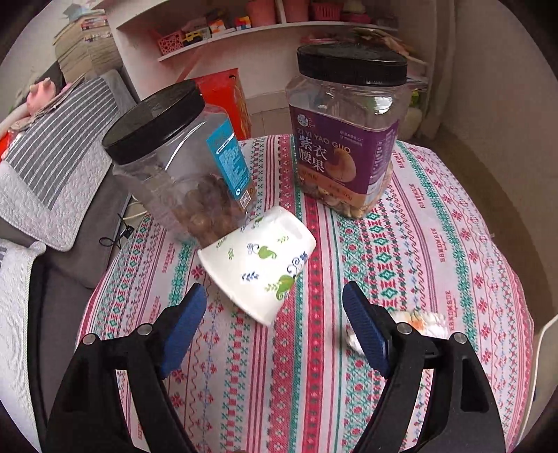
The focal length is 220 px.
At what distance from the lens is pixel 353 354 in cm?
15.1

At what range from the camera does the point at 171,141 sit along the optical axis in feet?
0.411

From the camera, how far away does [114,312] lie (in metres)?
0.205

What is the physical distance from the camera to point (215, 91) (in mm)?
559

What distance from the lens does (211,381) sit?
0.494 feet

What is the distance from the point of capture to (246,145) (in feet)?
1.023

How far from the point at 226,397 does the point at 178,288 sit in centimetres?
12.8

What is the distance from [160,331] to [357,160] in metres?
0.173

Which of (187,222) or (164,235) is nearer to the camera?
(187,222)

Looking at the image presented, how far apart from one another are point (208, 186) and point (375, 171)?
14.4 cm

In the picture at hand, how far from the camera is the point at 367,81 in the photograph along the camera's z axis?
11.1 centimetres

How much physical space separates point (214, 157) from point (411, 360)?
17.9cm

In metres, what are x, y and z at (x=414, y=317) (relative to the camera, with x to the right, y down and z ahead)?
(0.111, 0.069, 0.133)

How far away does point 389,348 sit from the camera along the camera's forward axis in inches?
2.44

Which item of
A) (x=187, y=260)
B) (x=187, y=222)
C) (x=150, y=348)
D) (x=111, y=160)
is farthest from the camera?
(x=111, y=160)

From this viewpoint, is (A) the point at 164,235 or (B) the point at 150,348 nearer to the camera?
(B) the point at 150,348

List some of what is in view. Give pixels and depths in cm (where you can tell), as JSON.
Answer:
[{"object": "white paper cup", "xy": [259, 267], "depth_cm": 15.8}, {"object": "purple label", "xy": [345, 132], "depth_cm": 14.5}, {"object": "grey striped cushion", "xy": [52, 164]}, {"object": "blue label", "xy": [231, 160], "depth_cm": 18.4}, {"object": "patterned tablecloth", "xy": [418, 244], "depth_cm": 18.6}, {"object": "crumpled tissue", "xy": [423, 322], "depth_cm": 12.8}]

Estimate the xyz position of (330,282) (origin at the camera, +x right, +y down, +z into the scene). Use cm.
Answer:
(5.2, 4.8, 18.9)
